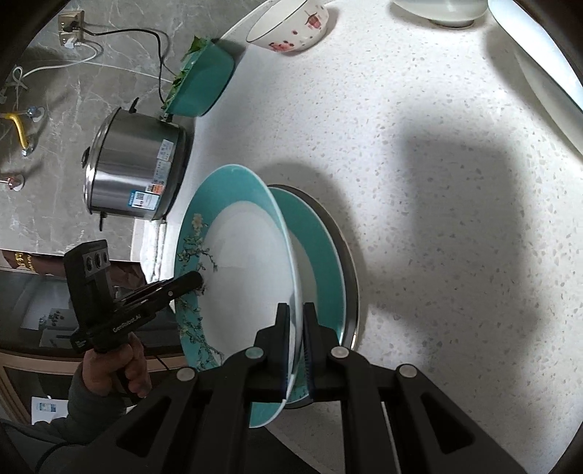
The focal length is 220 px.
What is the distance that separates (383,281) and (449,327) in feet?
0.172

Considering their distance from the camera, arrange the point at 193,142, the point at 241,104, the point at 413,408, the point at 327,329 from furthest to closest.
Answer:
the point at 193,142, the point at 241,104, the point at 327,329, the point at 413,408

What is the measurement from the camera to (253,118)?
0.253 m

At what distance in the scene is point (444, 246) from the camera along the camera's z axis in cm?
10.7

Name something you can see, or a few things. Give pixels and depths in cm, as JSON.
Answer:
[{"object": "steel rice cooker", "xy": [134, 171], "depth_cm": 33.1}, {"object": "teal container", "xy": [204, 84], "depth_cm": 31.1}, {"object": "metal-rimmed dish", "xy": [351, 269], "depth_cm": 14.1}]

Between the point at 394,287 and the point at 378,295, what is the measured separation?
12 millimetres

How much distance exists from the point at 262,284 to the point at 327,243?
5.4 cm

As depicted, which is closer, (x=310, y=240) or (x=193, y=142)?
(x=310, y=240)

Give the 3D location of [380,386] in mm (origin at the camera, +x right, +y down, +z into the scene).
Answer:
(30, 45, 62)

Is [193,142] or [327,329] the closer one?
[327,329]

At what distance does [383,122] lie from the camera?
0.443ft

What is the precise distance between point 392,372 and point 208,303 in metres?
0.185

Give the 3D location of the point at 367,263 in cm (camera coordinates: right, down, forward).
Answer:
(4.9, 0.6, 14.1)

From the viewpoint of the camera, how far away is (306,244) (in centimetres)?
14.2

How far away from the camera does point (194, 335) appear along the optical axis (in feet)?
0.686

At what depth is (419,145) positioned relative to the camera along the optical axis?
0.385ft

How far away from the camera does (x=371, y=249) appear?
0.140 meters

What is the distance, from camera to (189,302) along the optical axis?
219 millimetres
